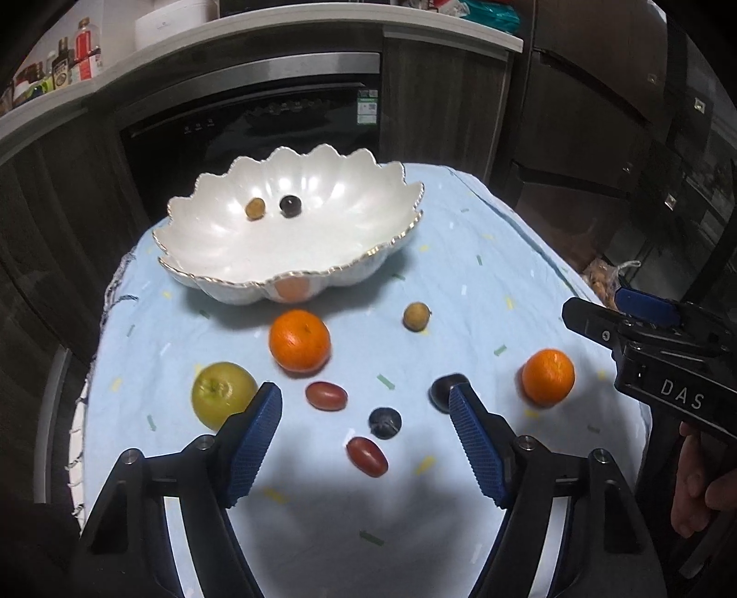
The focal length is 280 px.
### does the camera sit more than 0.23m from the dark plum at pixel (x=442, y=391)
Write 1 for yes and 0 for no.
0

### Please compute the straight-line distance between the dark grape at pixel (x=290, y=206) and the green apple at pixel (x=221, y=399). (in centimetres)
About 24.8cm.

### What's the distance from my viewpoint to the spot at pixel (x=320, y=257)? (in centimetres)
About 27.9cm.

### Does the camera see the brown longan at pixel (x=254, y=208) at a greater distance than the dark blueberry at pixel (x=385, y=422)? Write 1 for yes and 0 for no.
1

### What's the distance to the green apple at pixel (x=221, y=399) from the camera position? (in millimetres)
About 148mm.

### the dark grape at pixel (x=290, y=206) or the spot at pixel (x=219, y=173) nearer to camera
The dark grape at pixel (x=290, y=206).

